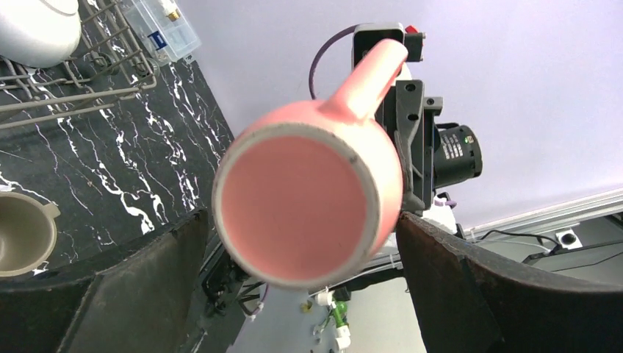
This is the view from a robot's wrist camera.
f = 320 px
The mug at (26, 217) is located 10 inches from the end effector's fingertips.
